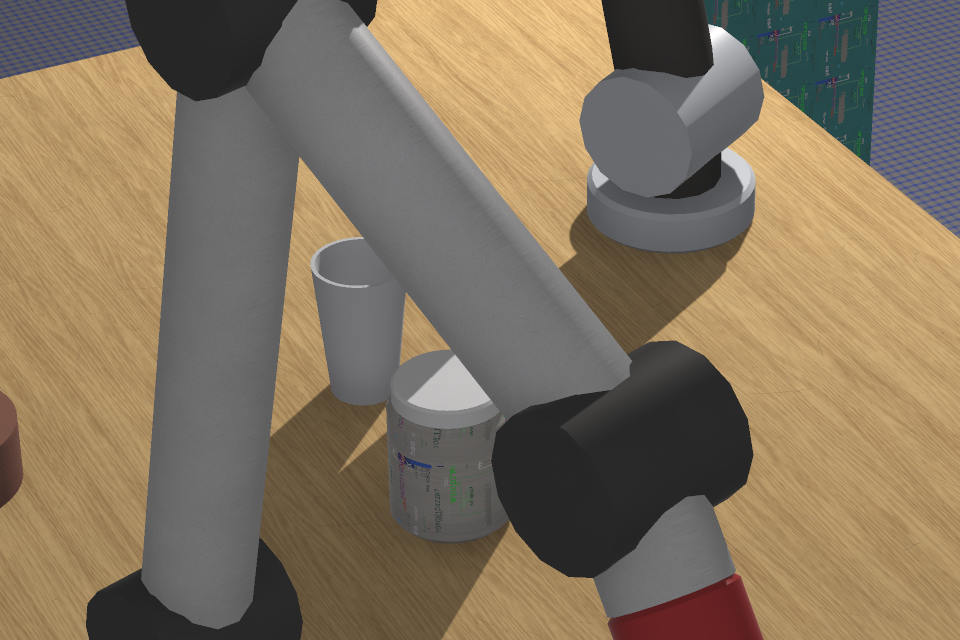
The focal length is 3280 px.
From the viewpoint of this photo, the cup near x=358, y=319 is 2.31 meters away.
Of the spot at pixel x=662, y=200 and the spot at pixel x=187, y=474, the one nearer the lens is the spot at pixel x=187, y=474.
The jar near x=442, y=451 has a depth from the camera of 2.17 meters.
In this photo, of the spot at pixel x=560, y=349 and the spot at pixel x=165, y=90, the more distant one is the spot at pixel x=165, y=90.
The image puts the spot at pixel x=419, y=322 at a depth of 2.45 meters.
